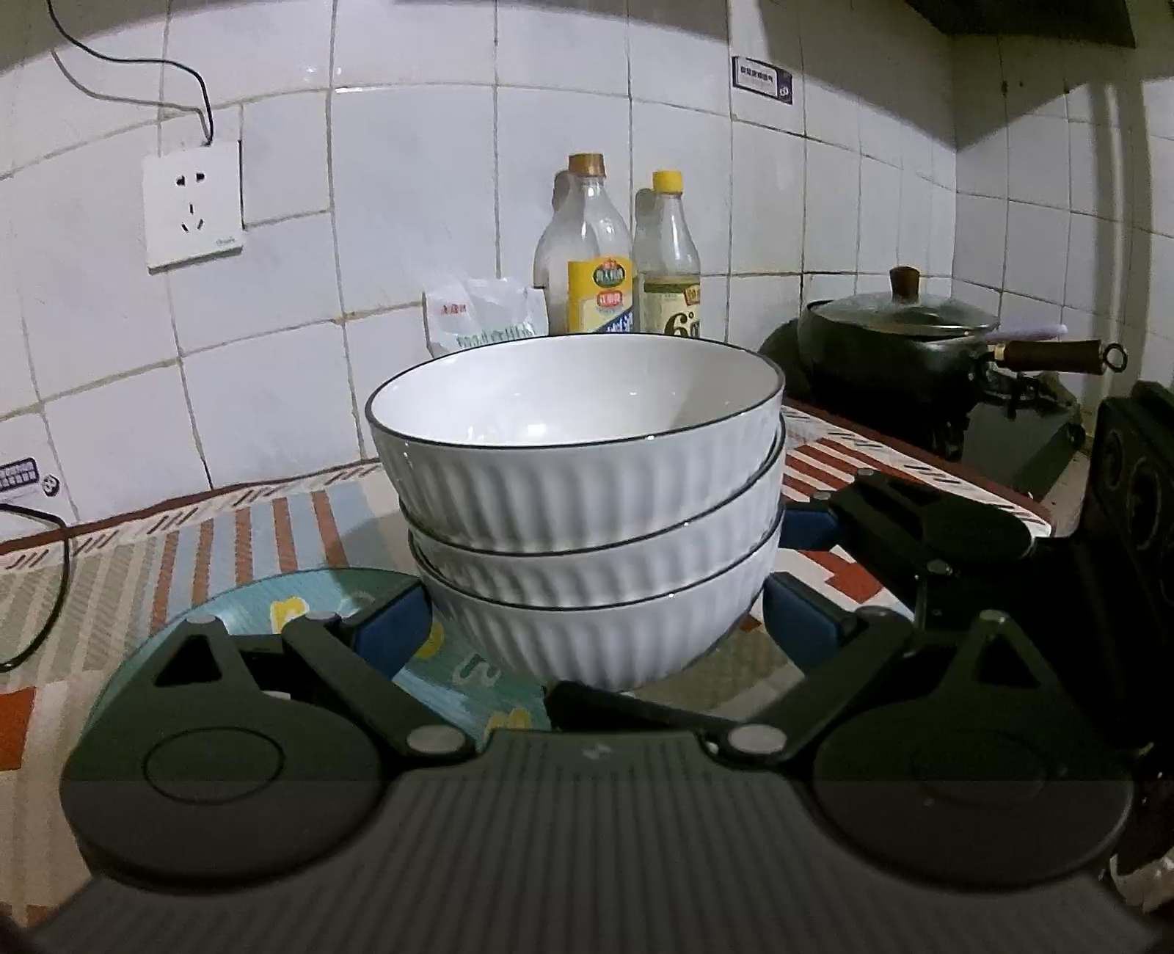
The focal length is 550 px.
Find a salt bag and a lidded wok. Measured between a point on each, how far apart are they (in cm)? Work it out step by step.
Salt bag: at (484, 316), depth ≈ 48.6 cm
Lidded wok: at (902, 344), depth ≈ 51.0 cm
Offset in the image plane ≈ 43.0 cm
Depth offset = 51.0 - 48.6 = 2.4 cm
Distance = √(offset in the image plane² + depth offset²) = √(43.0² + 2.4²) = 43.1 cm
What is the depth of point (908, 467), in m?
0.446
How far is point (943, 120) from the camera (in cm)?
82.7
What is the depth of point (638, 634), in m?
0.122
